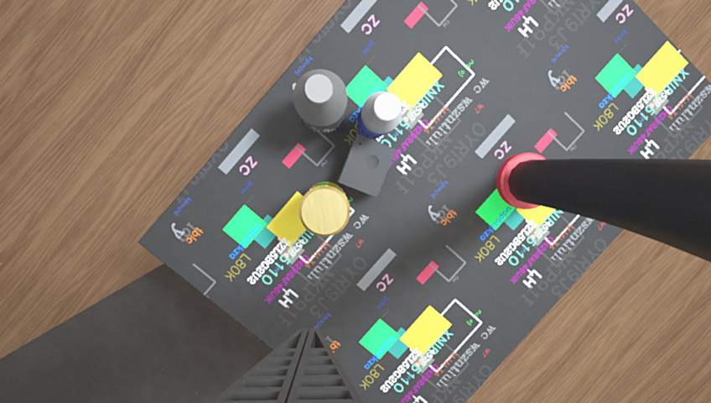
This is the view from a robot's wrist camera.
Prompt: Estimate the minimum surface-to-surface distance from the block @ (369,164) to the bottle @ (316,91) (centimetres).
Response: 2.9

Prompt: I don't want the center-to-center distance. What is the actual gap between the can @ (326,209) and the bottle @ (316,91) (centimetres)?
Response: 7.6

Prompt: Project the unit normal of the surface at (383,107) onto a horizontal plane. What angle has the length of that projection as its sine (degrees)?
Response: 0

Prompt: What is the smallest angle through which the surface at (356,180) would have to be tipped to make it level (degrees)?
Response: 0

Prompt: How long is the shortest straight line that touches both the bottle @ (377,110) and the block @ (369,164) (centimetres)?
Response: 0.4

